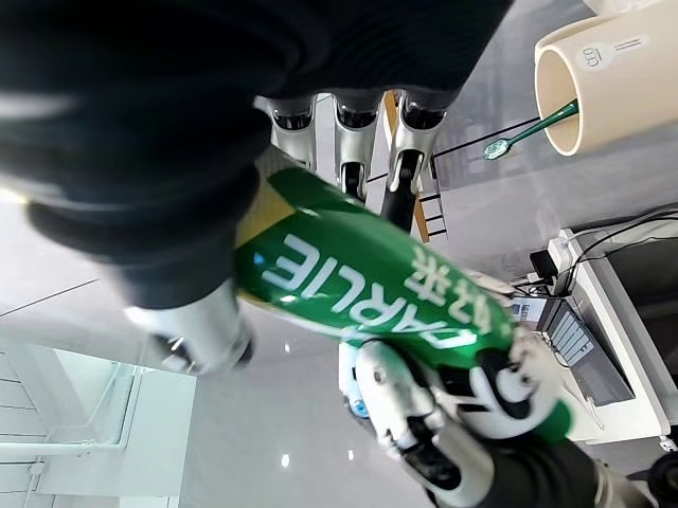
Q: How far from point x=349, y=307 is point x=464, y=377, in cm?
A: About 7.2 cm.
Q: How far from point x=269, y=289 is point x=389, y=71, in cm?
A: About 7.5 cm.
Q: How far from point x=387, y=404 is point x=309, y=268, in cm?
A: About 8.8 cm.
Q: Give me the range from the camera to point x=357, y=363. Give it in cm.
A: About 16.4 cm.
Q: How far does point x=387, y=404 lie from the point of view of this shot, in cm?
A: About 16.1 cm.
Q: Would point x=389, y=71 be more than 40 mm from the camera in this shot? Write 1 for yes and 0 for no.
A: 1
